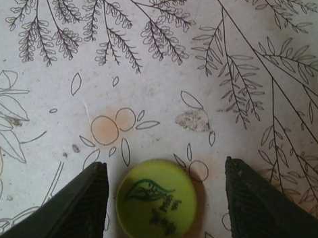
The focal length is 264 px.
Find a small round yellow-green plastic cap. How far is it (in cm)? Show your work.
Position in the image: (156, 199)
Edges: (116, 201), (196, 201)
Size in pixels = 196 - 116 = 80 px
Real size ~ 2.9 cm
Depth = focal length * real size / size in pixels = 264 * 2.9 / 80 = 9.6 cm
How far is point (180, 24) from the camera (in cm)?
12.1
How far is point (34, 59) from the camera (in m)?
0.12
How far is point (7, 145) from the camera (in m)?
0.11
